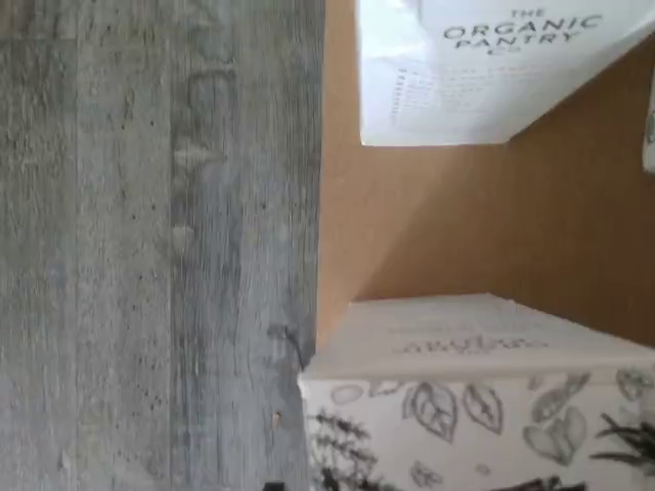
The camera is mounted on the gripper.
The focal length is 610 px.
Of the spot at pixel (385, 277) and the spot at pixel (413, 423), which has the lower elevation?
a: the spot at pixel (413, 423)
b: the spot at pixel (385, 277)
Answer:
b
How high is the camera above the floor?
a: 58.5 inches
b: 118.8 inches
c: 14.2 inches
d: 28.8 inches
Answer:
c
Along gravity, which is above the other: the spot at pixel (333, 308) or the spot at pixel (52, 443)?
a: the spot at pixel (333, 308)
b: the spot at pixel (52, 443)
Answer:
a
